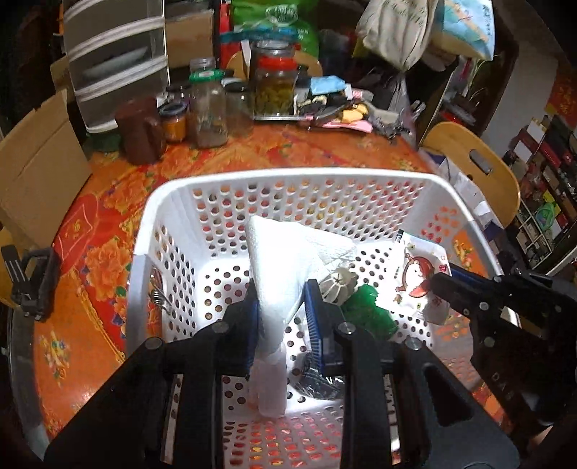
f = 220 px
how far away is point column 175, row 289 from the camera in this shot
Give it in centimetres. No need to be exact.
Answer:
17 cm
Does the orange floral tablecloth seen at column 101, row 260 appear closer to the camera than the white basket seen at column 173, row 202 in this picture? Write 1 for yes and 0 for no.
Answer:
0
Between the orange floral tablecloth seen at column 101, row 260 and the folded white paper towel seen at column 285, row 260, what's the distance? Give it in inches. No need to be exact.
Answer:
11 in
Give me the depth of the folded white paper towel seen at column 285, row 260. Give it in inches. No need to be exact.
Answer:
4 in
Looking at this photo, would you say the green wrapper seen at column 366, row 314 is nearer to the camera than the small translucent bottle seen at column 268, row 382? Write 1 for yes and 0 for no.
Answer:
0
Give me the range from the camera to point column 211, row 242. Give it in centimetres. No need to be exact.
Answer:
22 cm
